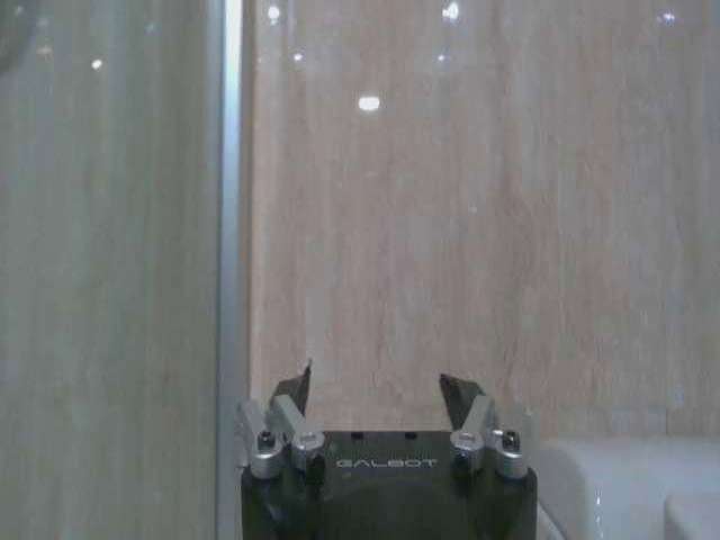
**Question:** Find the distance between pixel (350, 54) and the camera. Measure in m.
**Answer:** 0.535

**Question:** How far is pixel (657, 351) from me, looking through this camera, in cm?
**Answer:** 48.8

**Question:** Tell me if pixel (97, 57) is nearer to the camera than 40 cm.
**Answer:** nope

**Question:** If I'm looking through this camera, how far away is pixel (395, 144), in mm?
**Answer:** 522

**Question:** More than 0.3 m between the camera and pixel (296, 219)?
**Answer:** yep

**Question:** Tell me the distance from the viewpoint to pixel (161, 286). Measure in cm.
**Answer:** 48.0

